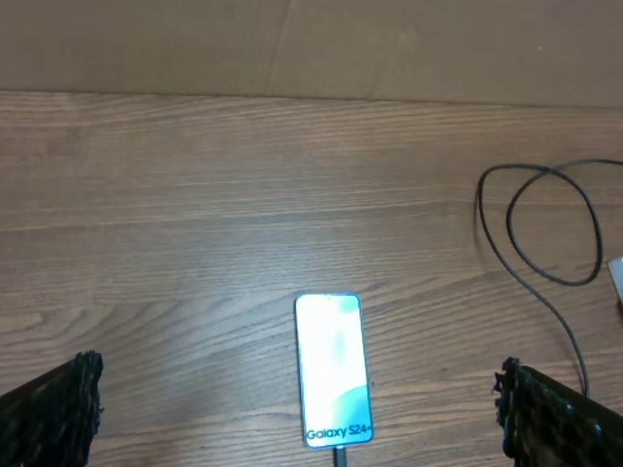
Input: Report the depth value at the surface at <38, 245>. No need to be exact. Answer in a sentence.
Output: The surface at <38, 245> appears at a camera distance of 0.43m.
Input: the depth at the surface at <377, 187>? No need to be exact. Answer in a sentence.
Output: The surface at <377, 187> sits 0.55m from the camera.
Input: Please compare the surface at <565, 177> and the surface at <457, 376> and say which is nearer to the camera. Answer in a sentence.
Output: Out of the surface at <565, 177> and the surface at <457, 376>, closest to the camera is the surface at <457, 376>.
Input: The surface at <217, 196> — depth? No need to be exact. Answer in a sentence.
Output: Looking through the camera, the surface at <217, 196> is about 0.49m away.
Input: Could you estimate how far the surface at <113, 96> is from the camera? No need to be exact. Answer in a sentence.
Output: The picture puts the surface at <113, 96> at a depth of 0.50m.
Input: Distance of the surface at <457, 376> relative to the surface at <125, 193>? No need to be exact. Answer in a sentence.
Output: From the surface at <125, 193> to the surface at <457, 376> it is 0.44m.
Input: Along the viewing direction, how far away is the surface at <125, 193>? No need to be exact. Answer in a sentence.
Output: The surface at <125, 193> appears at a camera distance of 0.47m.
